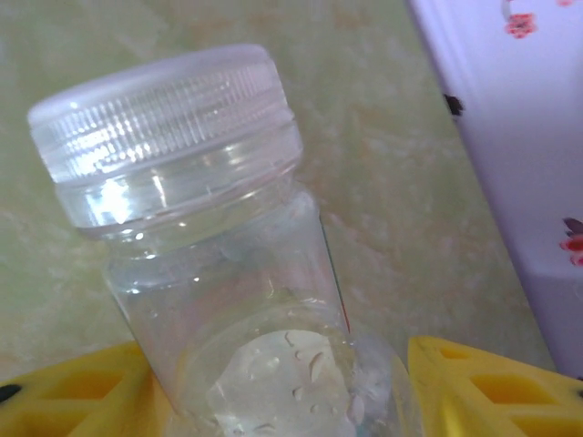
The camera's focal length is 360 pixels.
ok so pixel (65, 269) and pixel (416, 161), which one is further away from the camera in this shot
Pixel (416, 161).
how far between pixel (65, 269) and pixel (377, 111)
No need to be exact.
273 mm.
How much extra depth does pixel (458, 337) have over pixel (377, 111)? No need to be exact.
75 mm.
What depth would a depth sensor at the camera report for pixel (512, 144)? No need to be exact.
370 mm.
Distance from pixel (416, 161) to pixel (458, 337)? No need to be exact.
206 mm.
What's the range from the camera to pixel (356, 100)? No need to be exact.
312 mm.
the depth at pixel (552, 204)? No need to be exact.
383 mm.
